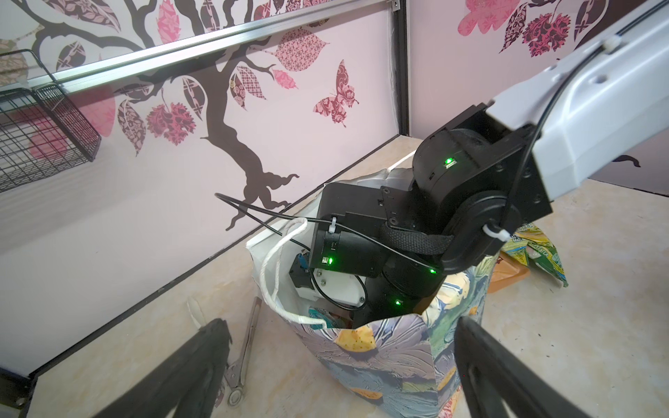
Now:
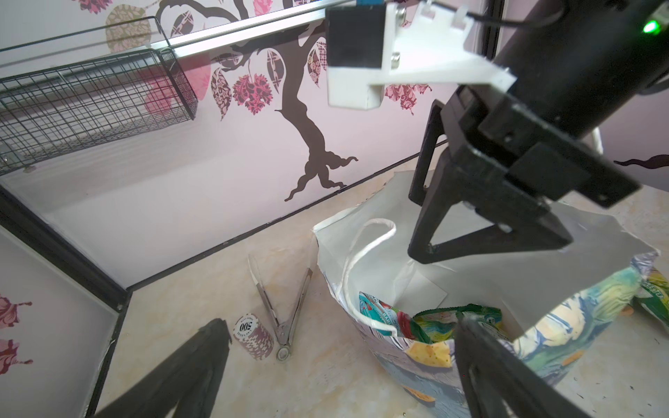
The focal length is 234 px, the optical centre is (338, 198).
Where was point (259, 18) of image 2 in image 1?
[168, 46]
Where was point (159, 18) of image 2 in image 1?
[37, 51]
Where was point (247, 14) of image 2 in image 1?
[152, 42]
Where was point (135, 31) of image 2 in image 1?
[5, 67]
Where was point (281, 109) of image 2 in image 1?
[207, 136]
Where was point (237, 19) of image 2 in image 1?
[141, 48]
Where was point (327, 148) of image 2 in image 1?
[265, 170]
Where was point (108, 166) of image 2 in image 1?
out of view
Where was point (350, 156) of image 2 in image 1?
[290, 174]
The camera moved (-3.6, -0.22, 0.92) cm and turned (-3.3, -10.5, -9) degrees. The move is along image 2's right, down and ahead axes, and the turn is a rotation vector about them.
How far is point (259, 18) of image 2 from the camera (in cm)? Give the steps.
Match in image 1: (168, 46)
Lens distortion: small, but non-square pixels can throw off triangulation
Depth ≈ 45.1 cm
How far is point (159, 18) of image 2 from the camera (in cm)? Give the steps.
Match in image 1: (37, 51)
Lens distortion: small, but non-square pixels can throw off triangulation
Depth ≈ 41.3 cm
